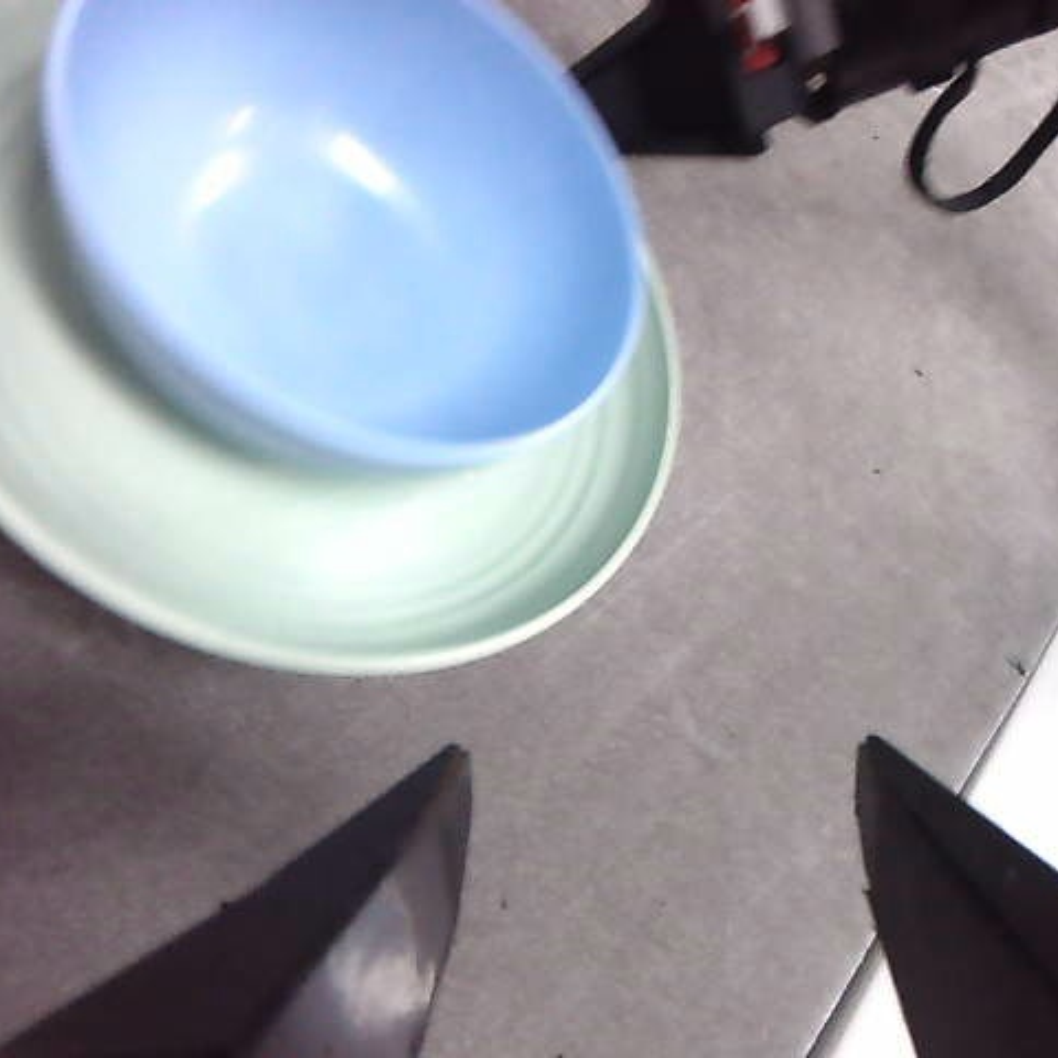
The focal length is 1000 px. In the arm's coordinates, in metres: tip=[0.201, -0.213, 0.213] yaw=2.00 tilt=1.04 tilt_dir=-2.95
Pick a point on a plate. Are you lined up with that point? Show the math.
Plate: pixel (322, 598)
Where the gripper would land if lowered straight down: (409, 1047)
Offset right in the image ≈ -0.047 m
Offset up in the image ≈ 0.104 m
Image right, in the arm's axes = (cos(yaw), sin(yaw)) = (cos(2.00), sin(2.00)) = (-0.416, 0.909)
Image up, in the arm's axes = (-sin(yaw), cos(yaw)) = (-0.909, -0.416)
Move = offset right * image right + offset up * image up = -0.047 * (-0.416, 0.909) + 0.104 * (-0.909, -0.416) = (-0.075, -0.086) m
New position = tip + move = (0.201, -0.213) + (-0.075, -0.086) = (0.126, -0.299) m
Length of the move = sqrt((-0.075)^2 + (-0.086)^2) = 0.114 m
Lined up (within 0.02 m)? 0.114 >= 0.02, so no
